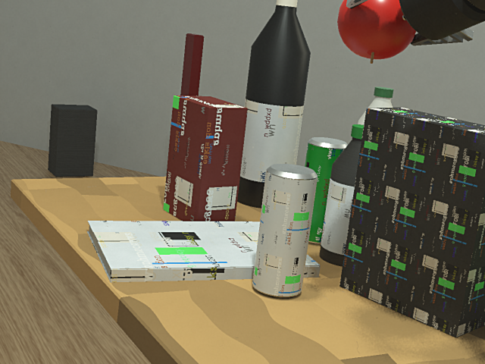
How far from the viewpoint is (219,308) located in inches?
29.01

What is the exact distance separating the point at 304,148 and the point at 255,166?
292.9cm

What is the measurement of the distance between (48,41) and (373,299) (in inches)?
162.53

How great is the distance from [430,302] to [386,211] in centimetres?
10.2

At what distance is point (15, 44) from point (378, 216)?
14.114 feet

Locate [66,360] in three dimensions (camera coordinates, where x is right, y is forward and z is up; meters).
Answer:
(-0.505, 2.143, -0.511)

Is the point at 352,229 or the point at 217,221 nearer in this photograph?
the point at 352,229

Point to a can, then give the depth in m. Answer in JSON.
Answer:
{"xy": [284, 230], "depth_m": 0.756}

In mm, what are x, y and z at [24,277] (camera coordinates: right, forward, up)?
(-787, 2704, -344)

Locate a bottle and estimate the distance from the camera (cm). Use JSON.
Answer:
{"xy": [273, 100], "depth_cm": 107.6}

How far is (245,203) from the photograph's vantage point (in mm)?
1121

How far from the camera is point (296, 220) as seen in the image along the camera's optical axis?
0.755 metres

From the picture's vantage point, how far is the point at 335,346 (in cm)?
68.3

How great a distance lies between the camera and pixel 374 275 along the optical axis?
0.795m

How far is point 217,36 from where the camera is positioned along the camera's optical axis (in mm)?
4112

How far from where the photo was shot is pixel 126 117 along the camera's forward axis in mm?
4441

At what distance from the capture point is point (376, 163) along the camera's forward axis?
0.782 metres

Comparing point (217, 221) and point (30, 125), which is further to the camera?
point (30, 125)

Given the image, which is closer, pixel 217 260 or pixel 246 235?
pixel 217 260
